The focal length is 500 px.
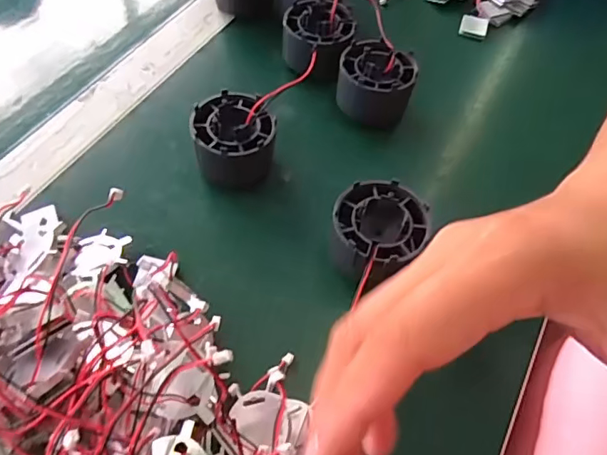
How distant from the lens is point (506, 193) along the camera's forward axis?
687 millimetres

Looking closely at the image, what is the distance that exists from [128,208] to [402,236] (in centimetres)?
16.6

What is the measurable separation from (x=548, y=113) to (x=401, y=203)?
1.406ft

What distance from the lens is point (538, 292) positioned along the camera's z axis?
133 millimetres

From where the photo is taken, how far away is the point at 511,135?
64.2cm

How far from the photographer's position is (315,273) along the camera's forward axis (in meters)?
0.291

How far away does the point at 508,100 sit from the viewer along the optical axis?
1.990 ft

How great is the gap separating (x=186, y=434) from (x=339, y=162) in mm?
202

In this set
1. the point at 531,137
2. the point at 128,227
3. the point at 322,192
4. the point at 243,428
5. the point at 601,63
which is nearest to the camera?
the point at 243,428

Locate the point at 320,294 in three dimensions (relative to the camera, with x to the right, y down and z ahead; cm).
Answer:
(0.9, 3.8, 28.1)

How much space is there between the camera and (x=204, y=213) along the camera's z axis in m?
0.304

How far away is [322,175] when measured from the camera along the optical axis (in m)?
0.334

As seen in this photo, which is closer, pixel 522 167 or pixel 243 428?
pixel 243 428

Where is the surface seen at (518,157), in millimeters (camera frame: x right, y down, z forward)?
(274, -90, 658)

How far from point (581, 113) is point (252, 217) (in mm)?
489

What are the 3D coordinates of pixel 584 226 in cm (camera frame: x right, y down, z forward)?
(7.7, 0.0, 14.3)

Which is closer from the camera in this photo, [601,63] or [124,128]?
[124,128]

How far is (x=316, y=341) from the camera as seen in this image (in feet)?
0.877

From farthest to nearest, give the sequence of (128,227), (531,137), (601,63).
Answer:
(531,137) → (601,63) → (128,227)

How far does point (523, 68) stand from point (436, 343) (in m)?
0.530

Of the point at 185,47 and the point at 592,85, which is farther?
the point at 592,85

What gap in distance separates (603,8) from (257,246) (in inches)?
18.13

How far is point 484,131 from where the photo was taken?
0.639 m
